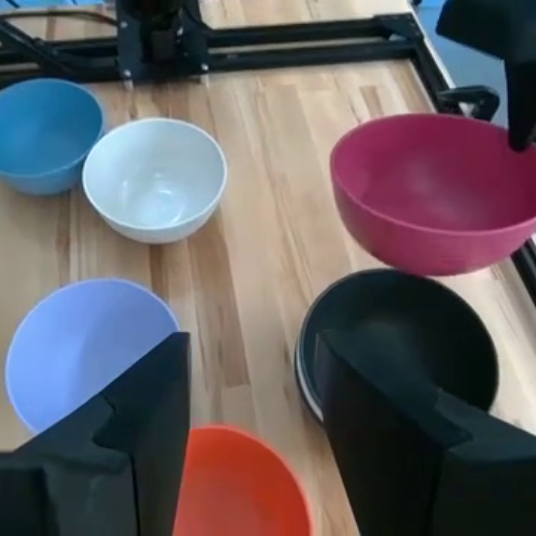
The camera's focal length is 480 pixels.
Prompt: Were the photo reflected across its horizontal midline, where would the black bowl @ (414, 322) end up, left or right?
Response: right

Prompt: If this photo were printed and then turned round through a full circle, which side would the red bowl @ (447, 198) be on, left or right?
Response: right

